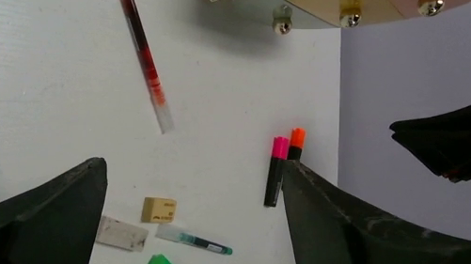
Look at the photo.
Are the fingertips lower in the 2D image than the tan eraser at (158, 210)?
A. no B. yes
A

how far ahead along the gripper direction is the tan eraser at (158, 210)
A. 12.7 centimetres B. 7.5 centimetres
B

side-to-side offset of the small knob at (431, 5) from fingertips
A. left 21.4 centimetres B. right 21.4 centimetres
B

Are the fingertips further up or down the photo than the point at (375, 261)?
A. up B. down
A

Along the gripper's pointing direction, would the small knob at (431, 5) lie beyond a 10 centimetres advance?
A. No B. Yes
B

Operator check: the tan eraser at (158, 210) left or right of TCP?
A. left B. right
A

